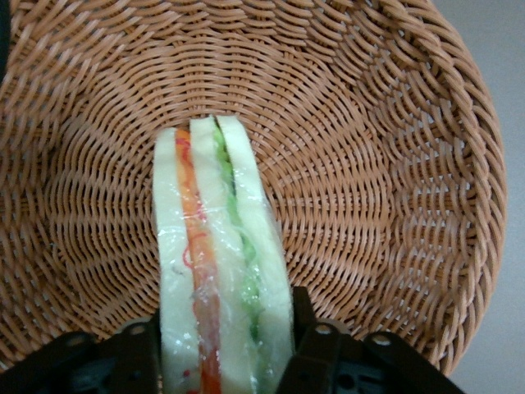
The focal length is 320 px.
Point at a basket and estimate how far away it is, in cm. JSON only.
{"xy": [359, 98], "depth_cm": 18.8}
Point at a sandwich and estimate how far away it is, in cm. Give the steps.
Location: (226, 299)
Endpoints: (160, 258), (282, 252)
Size in the image = √((282 - 160)² + (258 - 252)²) = 122 px
Actual size ≈ 4.9 cm
Distance = focal length × actual size / size in the image = 320 × 4.9 / 122 = 12.9 cm
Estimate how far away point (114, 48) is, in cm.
18.3
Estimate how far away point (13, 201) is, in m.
0.185
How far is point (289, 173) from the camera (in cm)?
19.3
